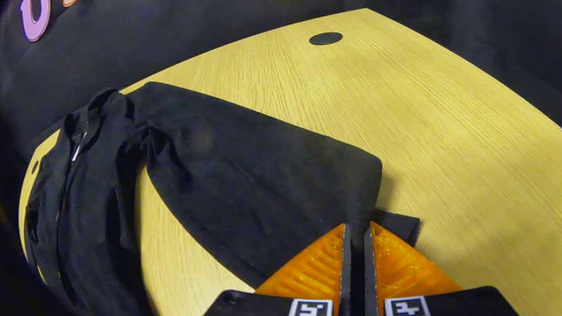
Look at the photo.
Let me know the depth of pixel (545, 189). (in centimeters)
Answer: 11.0 cm
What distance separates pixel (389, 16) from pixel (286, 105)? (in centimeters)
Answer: 45.8 cm
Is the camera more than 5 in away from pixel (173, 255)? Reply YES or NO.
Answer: YES
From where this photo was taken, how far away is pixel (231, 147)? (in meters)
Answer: 0.229 m
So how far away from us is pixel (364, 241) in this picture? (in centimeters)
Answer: 12.1 cm
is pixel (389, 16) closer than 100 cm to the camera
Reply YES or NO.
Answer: YES
